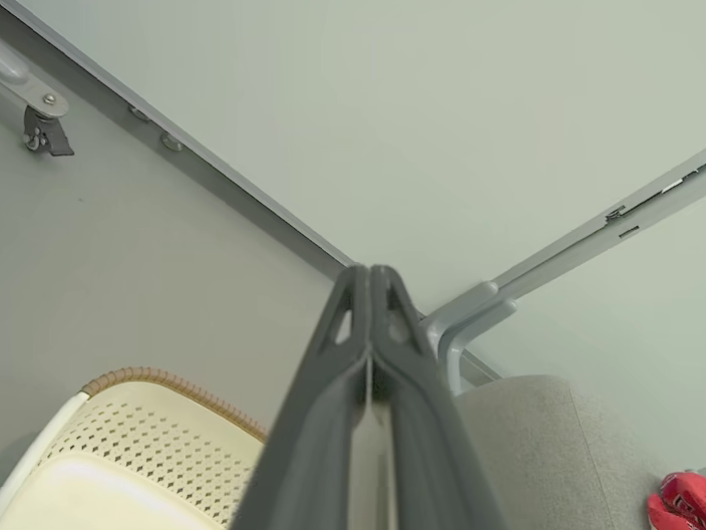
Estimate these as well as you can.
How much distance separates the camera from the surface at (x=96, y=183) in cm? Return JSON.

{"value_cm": 67.9}

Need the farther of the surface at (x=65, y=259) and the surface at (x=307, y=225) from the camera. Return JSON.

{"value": "surface at (x=307, y=225)"}

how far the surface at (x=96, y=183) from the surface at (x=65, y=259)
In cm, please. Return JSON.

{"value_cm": 14.3}

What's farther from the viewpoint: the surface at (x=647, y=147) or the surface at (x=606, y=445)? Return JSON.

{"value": "surface at (x=647, y=147)"}

